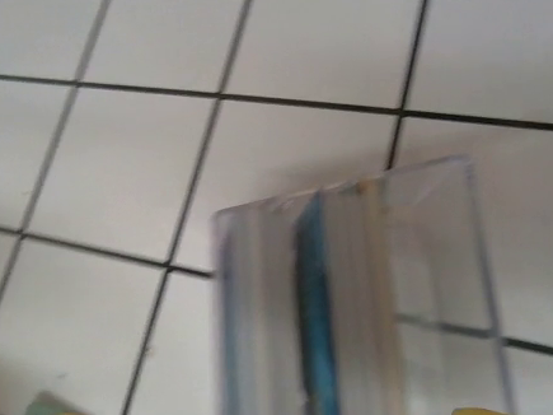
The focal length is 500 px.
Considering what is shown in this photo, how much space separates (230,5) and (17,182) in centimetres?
16.7

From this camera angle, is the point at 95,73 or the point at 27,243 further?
the point at 95,73

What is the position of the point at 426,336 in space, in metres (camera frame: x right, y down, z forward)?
(0.065, 0.056, 0.217)

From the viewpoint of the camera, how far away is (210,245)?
0.257 metres

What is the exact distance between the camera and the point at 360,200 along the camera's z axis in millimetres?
190

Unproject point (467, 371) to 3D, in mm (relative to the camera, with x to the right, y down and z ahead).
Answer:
(80, 69, 208)

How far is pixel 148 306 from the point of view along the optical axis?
25.4 centimetres

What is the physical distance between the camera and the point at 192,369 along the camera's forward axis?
23.7cm

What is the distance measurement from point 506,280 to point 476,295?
0.014 m

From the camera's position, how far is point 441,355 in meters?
0.213

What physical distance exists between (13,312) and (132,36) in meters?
0.181

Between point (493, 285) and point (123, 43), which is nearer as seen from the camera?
point (493, 285)

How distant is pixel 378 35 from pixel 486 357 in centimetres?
17.0

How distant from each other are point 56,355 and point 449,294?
0.658 ft

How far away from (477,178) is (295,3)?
0.472 feet

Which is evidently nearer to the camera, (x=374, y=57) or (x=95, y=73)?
(x=374, y=57)

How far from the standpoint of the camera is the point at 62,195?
291mm

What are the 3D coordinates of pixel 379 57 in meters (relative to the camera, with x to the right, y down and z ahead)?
(0.053, -0.077, 0.270)

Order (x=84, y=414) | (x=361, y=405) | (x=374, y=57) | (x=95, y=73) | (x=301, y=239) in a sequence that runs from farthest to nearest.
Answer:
(x=95, y=73), (x=374, y=57), (x=84, y=414), (x=301, y=239), (x=361, y=405)

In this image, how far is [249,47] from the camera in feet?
0.961

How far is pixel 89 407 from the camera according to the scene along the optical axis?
24.2 centimetres

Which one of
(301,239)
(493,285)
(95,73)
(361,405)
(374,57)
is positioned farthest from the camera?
(95,73)

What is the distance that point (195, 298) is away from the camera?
0.249 meters
